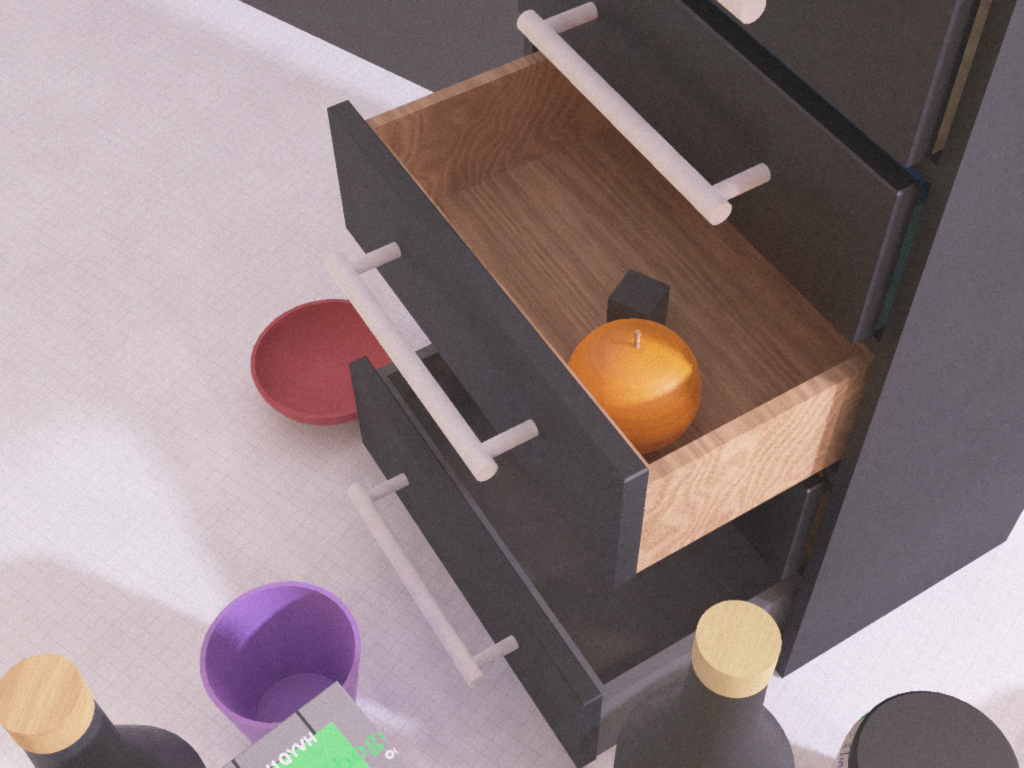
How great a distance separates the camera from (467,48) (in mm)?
1565

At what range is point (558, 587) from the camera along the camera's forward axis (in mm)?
803

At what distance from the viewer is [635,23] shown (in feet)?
1.906

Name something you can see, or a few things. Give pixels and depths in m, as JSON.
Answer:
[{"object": "cup", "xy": [278, 653], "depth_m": 0.760}, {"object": "block", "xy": [639, 299], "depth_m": 0.647}]

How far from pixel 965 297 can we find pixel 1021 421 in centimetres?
17.8

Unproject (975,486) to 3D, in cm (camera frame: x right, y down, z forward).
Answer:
(25.4, 5.6, 71.8)

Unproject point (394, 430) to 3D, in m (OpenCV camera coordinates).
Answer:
(-0.070, 0.028, 0.774)

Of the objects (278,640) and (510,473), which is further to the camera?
(510,473)

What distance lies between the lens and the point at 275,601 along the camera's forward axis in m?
0.729

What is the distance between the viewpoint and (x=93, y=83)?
44.11 inches

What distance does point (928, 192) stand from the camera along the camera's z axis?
49.5 cm

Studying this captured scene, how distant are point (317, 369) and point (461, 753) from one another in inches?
11.78

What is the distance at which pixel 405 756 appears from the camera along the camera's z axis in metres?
0.750

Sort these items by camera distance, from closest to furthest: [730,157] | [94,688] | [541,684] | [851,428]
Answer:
[730,157], [851,428], [541,684], [94,688]

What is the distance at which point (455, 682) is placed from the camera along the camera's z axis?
0.778 m

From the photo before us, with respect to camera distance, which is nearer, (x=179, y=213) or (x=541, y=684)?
(x=541, y=684)

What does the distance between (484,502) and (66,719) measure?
1.370 ft

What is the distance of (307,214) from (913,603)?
20.93 inches
